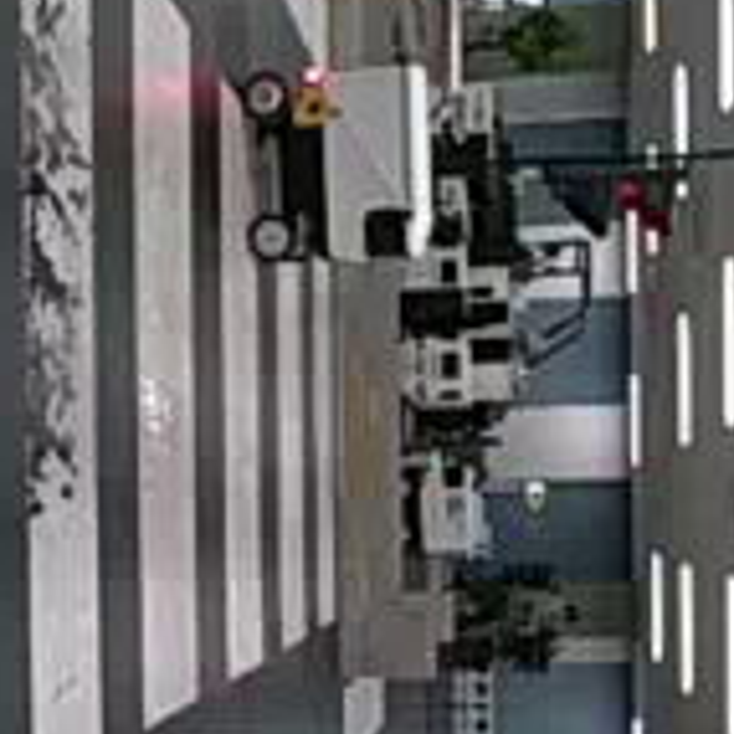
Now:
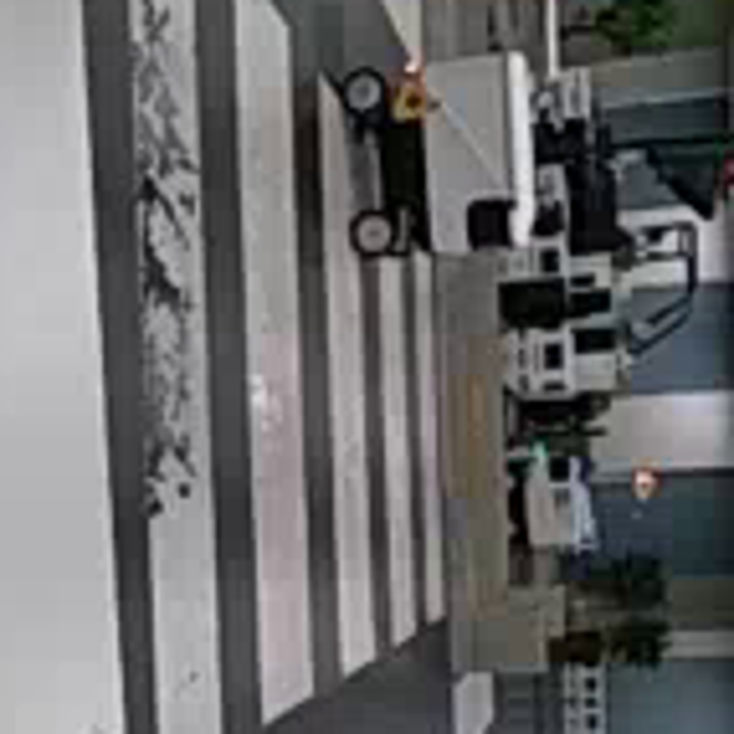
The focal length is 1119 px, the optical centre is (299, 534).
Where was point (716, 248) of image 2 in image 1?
[609, 266]
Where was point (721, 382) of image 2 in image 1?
[612, 396]
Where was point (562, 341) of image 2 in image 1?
[459, 350]
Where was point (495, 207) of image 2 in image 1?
[392, 217]
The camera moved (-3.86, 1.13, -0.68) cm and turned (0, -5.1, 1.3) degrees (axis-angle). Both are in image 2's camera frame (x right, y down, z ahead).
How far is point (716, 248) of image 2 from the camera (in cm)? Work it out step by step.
Match in image 1: (609, 266)
Lens distortion: small
Without the rotation = (609, 266) rotated by (0, 5.1, -1.3) degrees = (713, 250)
Disparity in x = 713 - 716 = -3 px, too small to triangulate
Estimated depth ≈ 1265.2 cm
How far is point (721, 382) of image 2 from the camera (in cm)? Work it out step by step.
Match in image 1: (612, 396)
Lens distortion: small
Without the rotation = (612, 396) rotated by (0, 5.1, -1.3) degrees = (719, 383)
Disparity in x = 719 - 721 = -2 px, too small to triangulate
Estimated depth ≈ 1273.2 cm
